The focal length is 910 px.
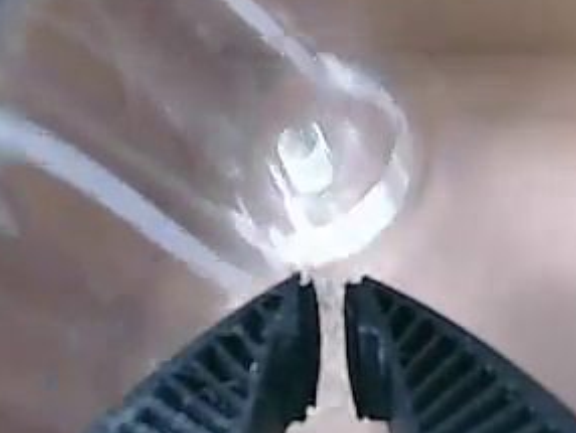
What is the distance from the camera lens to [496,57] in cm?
17.3

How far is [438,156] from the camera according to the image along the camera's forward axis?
171 mm

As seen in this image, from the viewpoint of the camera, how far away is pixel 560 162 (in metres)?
0.160

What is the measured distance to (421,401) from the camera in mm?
106

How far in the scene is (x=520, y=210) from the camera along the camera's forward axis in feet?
0.526

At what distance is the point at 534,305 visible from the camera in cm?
15.3

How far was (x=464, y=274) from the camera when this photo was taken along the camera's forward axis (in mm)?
160

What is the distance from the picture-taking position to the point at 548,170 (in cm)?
16.1
